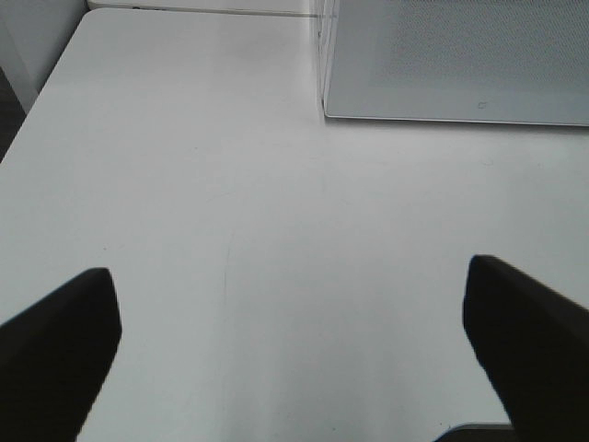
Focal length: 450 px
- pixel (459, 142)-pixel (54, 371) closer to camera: pixel (54, 371)
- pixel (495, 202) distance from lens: 19 in
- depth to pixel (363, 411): 13 in
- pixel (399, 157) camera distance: 20 in
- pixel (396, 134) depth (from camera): 21 in
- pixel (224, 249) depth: 17 in
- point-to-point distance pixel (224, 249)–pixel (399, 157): 9 in
